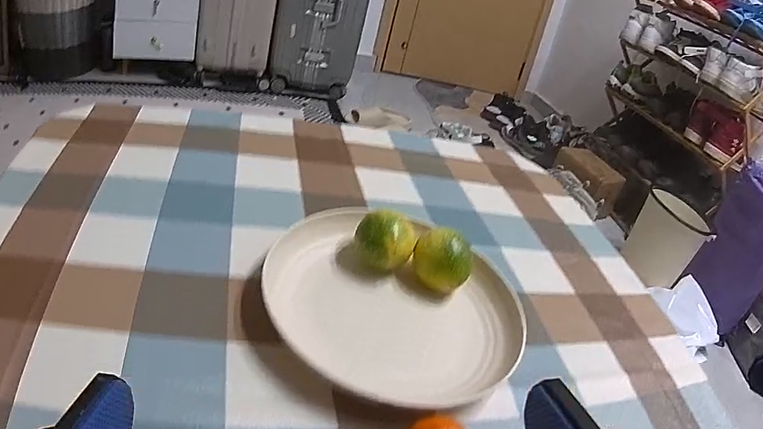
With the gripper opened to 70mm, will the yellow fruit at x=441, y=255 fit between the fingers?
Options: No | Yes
Yes
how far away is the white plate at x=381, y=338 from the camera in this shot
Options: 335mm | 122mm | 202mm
335mm
